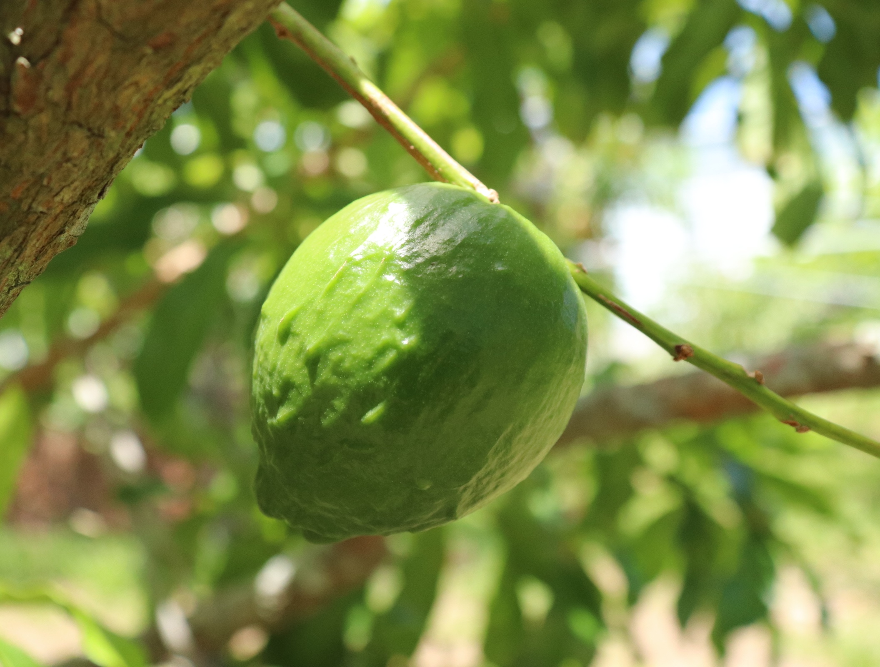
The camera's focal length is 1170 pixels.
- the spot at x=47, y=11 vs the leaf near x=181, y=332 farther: The leaf near x=181, y=332.
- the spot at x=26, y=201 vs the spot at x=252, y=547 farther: The spot at x=252, y=547.
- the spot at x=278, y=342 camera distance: 17 inches.
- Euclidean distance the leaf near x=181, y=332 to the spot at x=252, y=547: 9 inches.
